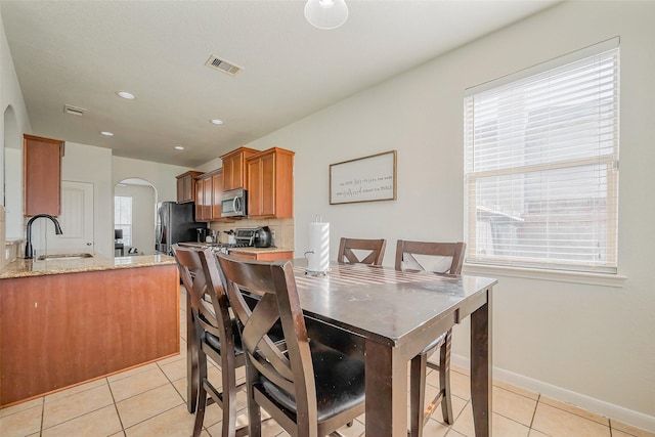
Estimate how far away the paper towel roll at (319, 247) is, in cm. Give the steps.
Opposite edges: (317, 221), (317, 273)
Physical span ≈ 28.9 cm
Span in the image = 273 − 221 = 52 px
Focal length ≈ 280 px
Distance from the camera = focal length × physical span / span in the image = 280 × 28.9 / 52 = 155.6 cm
